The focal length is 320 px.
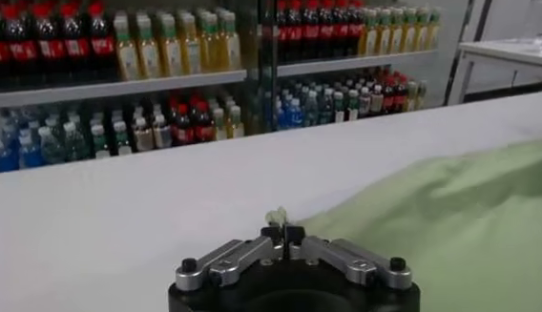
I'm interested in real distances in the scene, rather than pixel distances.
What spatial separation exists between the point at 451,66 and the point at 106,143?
1.674 meters

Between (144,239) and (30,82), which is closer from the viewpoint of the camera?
(144,239)

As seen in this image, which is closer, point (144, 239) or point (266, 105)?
point (144, 239)

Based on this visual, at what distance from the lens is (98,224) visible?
313 millimetres

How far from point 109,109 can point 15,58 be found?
0.363 meters

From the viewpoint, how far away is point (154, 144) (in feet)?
3.831

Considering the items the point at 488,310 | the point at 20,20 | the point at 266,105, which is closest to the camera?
the point at 488,310

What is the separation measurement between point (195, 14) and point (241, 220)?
1.027m

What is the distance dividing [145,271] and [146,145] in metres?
0.960

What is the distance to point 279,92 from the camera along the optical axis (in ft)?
4.767

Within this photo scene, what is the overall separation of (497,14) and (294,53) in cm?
204.2

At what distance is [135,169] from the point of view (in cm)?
40.3

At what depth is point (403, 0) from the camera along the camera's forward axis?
1.679 m

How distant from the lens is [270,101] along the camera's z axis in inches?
46.93

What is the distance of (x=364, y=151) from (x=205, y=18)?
0.859 meters

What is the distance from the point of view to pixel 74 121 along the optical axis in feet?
3.501

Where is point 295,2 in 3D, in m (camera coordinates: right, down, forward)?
(0.092, -0.584, 1.194)

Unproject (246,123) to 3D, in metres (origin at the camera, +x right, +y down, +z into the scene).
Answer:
(-0.101, -0.134, 1.303)

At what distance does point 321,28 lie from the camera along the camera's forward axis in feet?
4.118

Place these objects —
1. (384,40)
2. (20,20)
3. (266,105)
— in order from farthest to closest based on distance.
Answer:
(384,40) → (266,105) → (20,20)

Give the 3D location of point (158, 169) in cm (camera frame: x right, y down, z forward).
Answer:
(-14.6, 1.7, 40.5)

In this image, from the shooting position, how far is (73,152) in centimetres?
106.0

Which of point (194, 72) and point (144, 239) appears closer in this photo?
point (144, 239)
